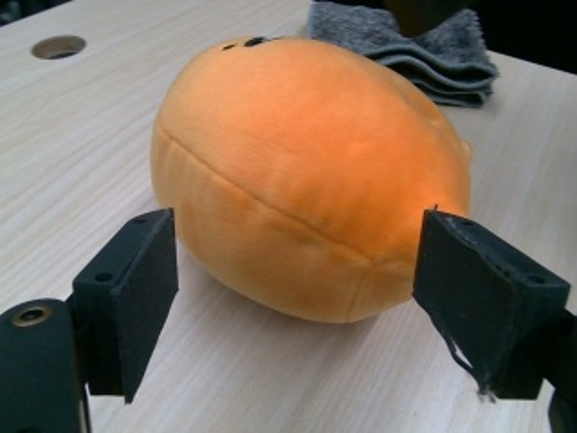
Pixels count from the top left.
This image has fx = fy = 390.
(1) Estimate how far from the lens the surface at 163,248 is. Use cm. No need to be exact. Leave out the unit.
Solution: 9
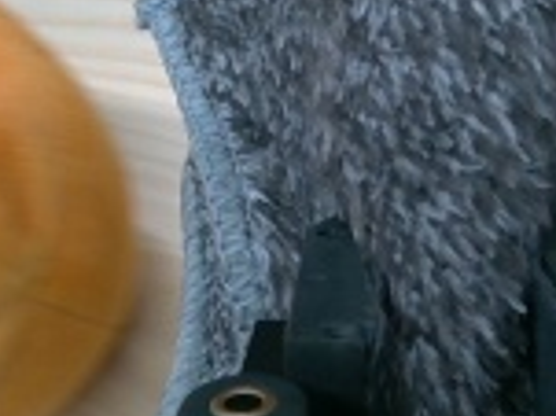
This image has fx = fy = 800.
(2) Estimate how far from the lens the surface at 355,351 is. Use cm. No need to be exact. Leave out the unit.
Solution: 7
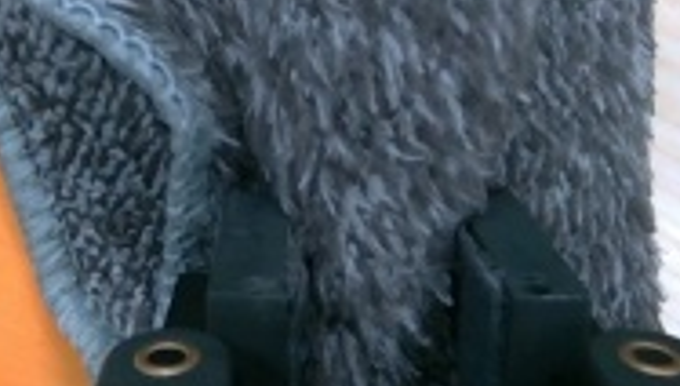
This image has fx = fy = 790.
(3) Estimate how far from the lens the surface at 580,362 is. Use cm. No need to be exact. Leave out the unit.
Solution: 7
